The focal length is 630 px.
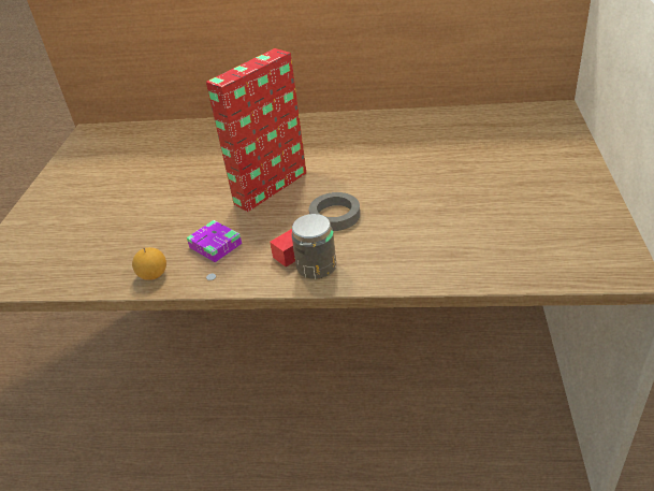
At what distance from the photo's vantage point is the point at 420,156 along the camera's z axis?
1.539 m

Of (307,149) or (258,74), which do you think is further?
(307,149)

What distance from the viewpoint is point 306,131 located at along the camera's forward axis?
1688mm

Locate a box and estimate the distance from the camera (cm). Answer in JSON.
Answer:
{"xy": [258, 127], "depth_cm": 134.9}

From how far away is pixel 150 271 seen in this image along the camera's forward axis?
4.054ft

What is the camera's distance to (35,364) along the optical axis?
84.14 inches

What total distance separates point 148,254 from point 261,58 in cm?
46.8

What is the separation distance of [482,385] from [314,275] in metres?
0.918

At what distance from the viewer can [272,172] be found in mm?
1434

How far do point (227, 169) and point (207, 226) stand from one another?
136 millimetres

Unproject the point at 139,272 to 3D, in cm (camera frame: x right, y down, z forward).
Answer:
(-36.7, 5.2, 123.8)

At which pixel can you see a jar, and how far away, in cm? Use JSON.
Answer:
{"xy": [314, 246], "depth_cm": 117.0}

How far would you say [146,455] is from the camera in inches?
71.71

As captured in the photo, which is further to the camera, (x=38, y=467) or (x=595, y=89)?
(x=38, y=467)

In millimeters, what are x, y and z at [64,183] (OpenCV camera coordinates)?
(-660, -157, 1598)

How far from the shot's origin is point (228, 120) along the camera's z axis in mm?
1282

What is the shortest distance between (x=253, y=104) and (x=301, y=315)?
1037 mm

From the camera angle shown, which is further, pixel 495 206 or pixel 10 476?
pixel 10 476

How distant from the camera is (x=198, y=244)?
130.3cm
